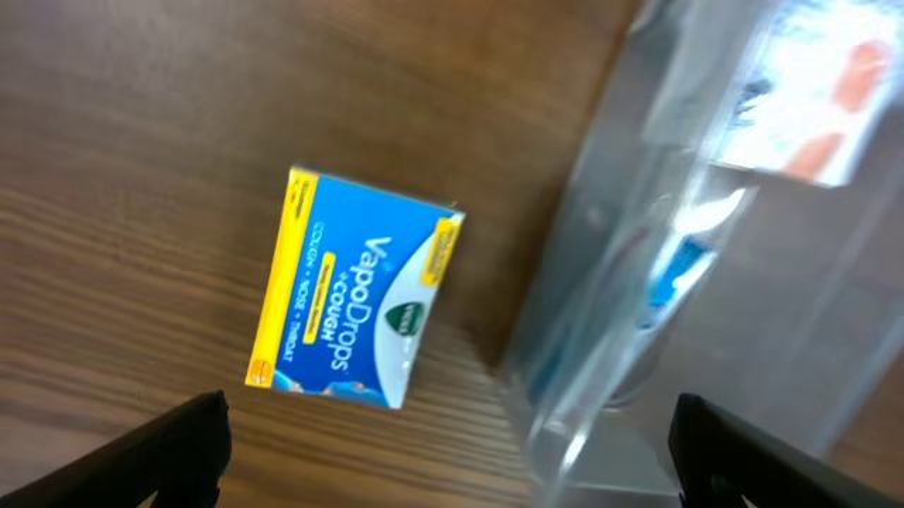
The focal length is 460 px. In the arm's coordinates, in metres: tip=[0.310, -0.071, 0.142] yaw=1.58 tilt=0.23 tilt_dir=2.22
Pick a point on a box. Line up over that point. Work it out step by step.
Box: at (365, 240)
Going straight down, the gripper lands at: (400, 243)
Offset right in the picture ≈ -0.016 m
Offset up in the picture ≈ 0.002 m
Picture right, in the arm's axes = (cos(yaw), sin(yaw)) = (cos(1.58), sin(1.58)) = (-0.009, 1.000)
Picture up, in the arm's axes = (-sin(yaw), cos(yaw)) = (-1.000, -0.009)
Move = offset right · picture right + offset up · picture up = -0.016 · (-0.009, 1.000) + 0.002 · (-1.000, -0.009) = (-0.002, -0.016) m
New position = tip + move = (0.310, -0.071) + (-0.002, -0.016) = (0.308, -0.087) m
Length of the move = √((-0.002)² + (-0.016)²) = 0.016 m
Lined up already (within 0.02 m)? 0.016 < 0.02, so yes
